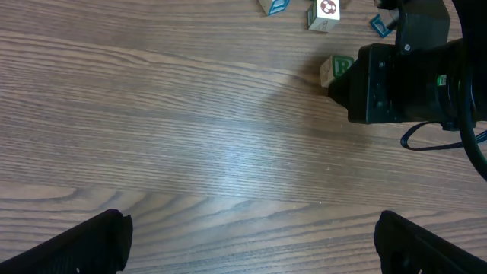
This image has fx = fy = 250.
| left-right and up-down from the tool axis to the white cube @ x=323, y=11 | right: 99 millimetres, then up: 78 millimetres |
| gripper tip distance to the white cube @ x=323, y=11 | 301 millimetres |
